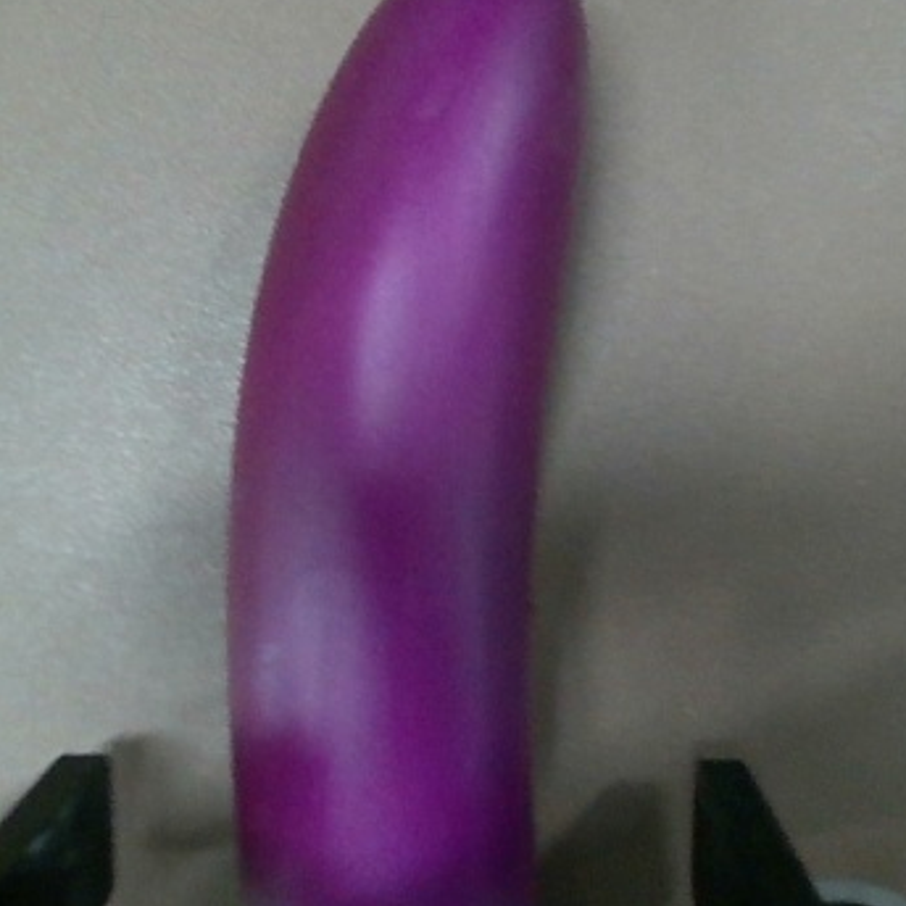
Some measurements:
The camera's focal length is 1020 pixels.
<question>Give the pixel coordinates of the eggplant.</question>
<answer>401,488</answer>
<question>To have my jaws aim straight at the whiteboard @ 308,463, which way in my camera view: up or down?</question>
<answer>The camera can't see the whiteboard from here.</answer>
